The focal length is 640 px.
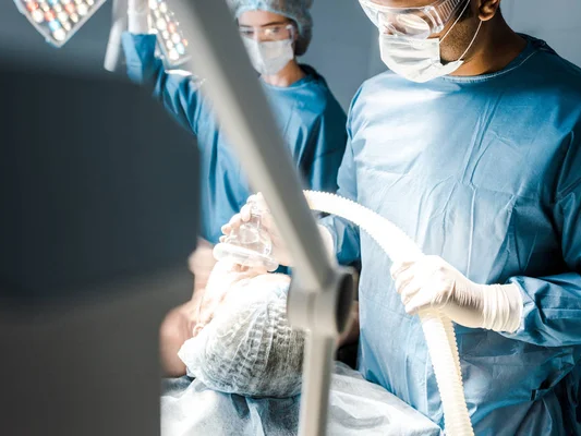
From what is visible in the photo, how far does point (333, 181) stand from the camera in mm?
2042

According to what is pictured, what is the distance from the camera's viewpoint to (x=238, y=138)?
31 cm

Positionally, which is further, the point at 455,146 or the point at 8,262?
the point at 455,146

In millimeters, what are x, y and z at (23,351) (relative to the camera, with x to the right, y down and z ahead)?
(-118, 59, 281)

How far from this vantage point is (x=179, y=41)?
2268 millimetres

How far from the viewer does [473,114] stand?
58.0 inches

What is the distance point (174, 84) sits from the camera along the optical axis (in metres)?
2.25

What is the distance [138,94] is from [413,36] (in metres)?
1.25

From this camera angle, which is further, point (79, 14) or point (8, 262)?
point (79, 14)

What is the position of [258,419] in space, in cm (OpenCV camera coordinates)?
(-7, 44, 138)

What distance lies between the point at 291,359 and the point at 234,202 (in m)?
0.83

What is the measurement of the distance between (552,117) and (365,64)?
1121mm

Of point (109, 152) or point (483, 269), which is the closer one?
point (109, 152)

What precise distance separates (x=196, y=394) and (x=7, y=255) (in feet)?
4.19

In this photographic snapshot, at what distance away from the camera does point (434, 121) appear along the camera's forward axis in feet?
5.03

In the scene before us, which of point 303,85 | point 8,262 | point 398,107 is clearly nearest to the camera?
point 8,262

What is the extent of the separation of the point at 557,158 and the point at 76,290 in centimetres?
123

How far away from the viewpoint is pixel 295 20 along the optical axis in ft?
6.99

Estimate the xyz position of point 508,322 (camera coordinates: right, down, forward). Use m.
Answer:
(0.44, 0.21, 1.30)

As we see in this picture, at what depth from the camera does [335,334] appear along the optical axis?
390mm

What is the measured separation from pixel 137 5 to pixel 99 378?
2220 mm

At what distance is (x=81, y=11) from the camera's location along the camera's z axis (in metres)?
2.22

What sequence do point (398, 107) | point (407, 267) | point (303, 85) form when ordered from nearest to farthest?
point (407, 267), point (398, 107), point (303, 85)
